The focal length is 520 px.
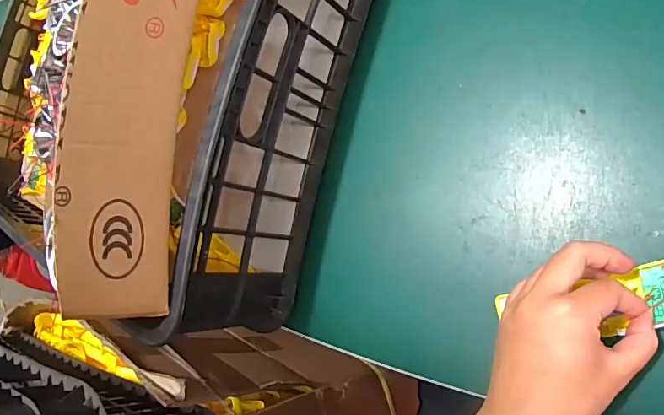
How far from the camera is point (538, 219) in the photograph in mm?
340

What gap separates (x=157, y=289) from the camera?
12.78 inches

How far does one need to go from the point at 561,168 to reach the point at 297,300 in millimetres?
240

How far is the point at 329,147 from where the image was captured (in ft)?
1.432

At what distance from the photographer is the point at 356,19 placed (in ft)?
1.408

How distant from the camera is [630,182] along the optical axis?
30.7 cm

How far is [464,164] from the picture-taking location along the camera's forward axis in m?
0.374

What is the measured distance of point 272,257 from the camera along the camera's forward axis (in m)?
0.447

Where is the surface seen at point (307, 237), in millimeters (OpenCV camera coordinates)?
(-21, 25, 436)

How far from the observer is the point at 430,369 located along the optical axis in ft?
1.193

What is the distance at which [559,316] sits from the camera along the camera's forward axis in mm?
235

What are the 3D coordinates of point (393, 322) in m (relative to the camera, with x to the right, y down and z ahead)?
(0.044, 0.087, 0.387)

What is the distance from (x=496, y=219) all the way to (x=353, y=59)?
0.611 ft

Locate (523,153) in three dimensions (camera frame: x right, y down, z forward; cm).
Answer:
(13.7, -3.9, 35.2)
